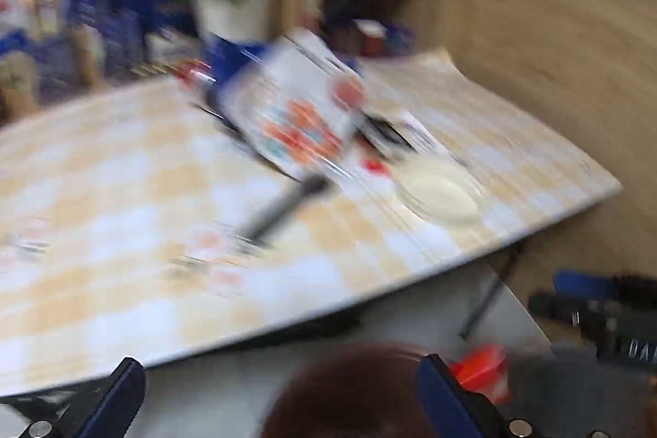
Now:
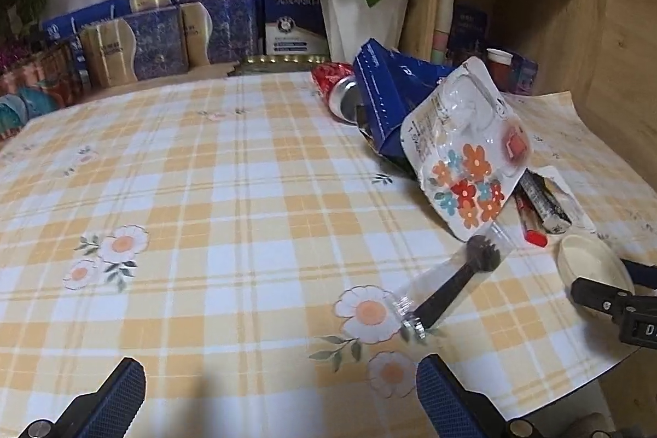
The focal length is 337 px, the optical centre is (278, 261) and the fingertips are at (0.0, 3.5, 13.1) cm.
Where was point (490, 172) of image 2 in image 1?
[319, 119]
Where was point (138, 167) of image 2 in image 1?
[41, 176]
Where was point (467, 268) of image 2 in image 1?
[298, 198]
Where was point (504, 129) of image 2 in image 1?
[332, 83]
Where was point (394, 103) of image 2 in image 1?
[225, 80]
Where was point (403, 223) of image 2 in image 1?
[247, 176]
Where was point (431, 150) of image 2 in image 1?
[256, 110]
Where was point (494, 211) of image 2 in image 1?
[327, 152]
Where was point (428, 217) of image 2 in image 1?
[268, 167]
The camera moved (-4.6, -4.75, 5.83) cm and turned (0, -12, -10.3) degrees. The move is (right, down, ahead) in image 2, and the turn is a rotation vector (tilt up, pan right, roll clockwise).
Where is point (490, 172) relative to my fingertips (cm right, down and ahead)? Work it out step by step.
In image 1: (319, 119)
Lens distortion: too large to triangulate
Depth ~ 22.7 cm
Right of the camera ~ 17.2 cm
Down from the camera ~ -7.3 cm
Offset = (right, down, depth) - fingertips = (17.2, -7.3, 22.7) - (0.0, 3.5, 13.1) = (17.2, -10.8, 9.6) cm
If I closed now, would that point be between the fingertips? no
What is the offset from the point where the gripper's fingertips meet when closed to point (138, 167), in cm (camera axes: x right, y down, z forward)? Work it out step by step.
In image 1: (41, 176)
Lens distortion: too large to triangulate
Depth ~ 29.9 cm
Right of the camera ~ -13.6 cm
Down from the camera ~ -9.2 cm
Offset = (right, down, depth) - fingertips = (-13.6, -9.2, 29.9) - (0.0, 3.5, 13.1) = (-13.6, -12.7, 16.8) cm
If I closed now, would that point be between the fingertips? no
